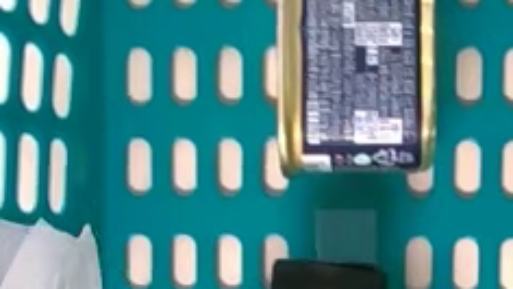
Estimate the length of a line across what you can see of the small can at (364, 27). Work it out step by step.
Real size: about 4.9 cm
Edges: (279, 27), (431, 27)
Size in the image = 431 - 279 = 152 px
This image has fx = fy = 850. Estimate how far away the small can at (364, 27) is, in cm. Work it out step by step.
Distance = focal length * real size / size in the image = 850 * 4.9 / 152 = 27.4 cm
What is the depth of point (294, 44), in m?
0.271
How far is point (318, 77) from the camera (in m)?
0.271
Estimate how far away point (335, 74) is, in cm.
27.2
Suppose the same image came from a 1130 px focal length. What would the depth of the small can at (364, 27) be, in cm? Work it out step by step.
Distance = focal length * real size / size in the image = 1130 * 4.9 / 152 = 36.4 cm
